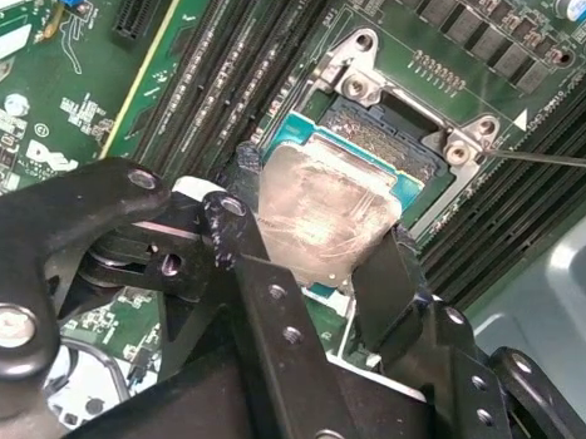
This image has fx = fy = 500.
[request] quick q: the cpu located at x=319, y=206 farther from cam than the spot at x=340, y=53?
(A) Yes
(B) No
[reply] B
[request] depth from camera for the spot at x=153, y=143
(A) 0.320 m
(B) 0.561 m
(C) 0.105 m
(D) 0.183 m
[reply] D
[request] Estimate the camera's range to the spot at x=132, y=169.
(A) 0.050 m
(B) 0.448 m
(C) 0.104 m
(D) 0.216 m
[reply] C
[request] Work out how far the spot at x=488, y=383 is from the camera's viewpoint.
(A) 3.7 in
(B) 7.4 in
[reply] A
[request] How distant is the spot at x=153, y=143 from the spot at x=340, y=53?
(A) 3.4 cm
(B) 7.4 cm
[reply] B
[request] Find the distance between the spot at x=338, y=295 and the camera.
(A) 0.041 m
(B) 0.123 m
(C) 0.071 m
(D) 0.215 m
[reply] D
